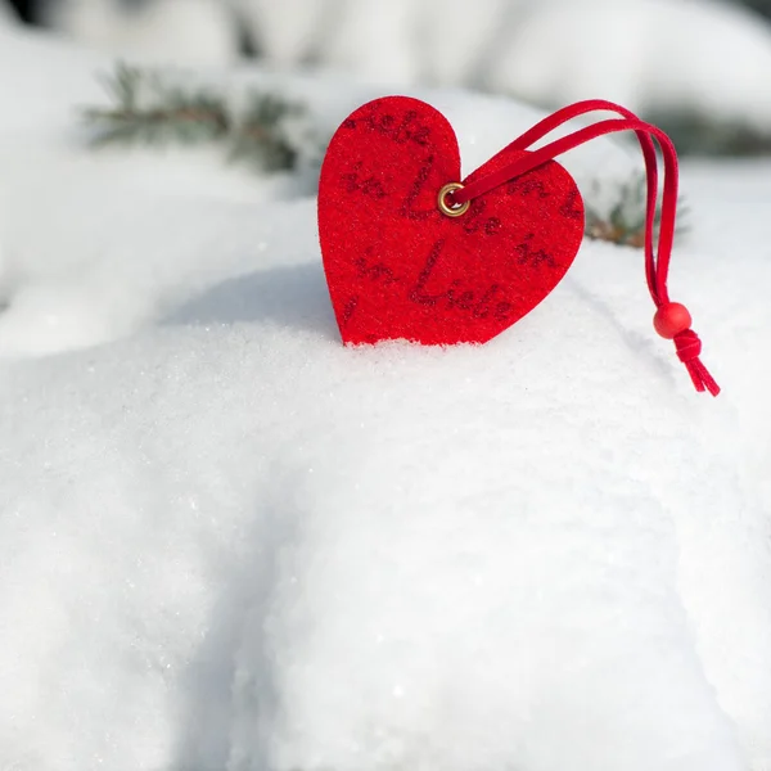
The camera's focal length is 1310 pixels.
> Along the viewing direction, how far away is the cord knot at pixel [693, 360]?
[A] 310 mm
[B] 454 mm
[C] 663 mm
[A]
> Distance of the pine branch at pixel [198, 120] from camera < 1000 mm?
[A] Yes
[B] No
[A]
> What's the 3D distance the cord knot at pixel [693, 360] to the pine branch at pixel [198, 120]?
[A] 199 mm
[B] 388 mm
[A]
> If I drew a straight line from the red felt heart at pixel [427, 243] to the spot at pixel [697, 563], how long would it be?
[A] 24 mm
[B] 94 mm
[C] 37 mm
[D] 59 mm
[B]
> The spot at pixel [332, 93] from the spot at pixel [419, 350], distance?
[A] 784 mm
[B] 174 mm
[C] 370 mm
[B]
